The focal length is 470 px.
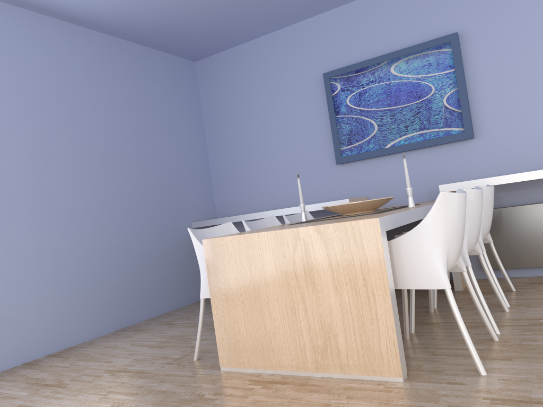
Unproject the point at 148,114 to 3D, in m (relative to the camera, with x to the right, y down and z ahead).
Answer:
(-1.24, -0.89, 4.73)

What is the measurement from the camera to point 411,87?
13.7 ft

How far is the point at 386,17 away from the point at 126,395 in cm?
376

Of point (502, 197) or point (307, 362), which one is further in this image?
point (502, 197)

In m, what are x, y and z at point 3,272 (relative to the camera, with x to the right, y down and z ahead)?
(-1.89, 0.49, 3.32)

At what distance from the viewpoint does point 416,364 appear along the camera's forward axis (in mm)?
2215

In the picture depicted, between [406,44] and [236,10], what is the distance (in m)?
1.57

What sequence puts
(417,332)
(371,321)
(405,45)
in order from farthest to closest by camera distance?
(405,45) > (417,332) > (371,321)

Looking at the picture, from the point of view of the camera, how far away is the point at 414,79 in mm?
4149

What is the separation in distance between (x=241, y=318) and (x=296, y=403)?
1.97ft

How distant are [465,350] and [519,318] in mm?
621

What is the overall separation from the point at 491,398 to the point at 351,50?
11.5ft

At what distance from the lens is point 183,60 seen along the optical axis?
17.4 feet

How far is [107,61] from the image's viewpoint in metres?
4.38

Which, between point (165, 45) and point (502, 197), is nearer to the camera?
point (502, 197)

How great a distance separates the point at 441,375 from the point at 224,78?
411 centimetres

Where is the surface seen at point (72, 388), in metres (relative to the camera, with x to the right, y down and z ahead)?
(-1.11, 1.03, 2.62)

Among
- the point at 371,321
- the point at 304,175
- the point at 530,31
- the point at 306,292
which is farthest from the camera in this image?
the point at 304,175

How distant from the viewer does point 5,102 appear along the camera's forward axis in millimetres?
3499

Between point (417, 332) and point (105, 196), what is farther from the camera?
point (105, 196)

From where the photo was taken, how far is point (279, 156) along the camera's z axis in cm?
498

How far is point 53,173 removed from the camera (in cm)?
375

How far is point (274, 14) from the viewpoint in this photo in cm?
451
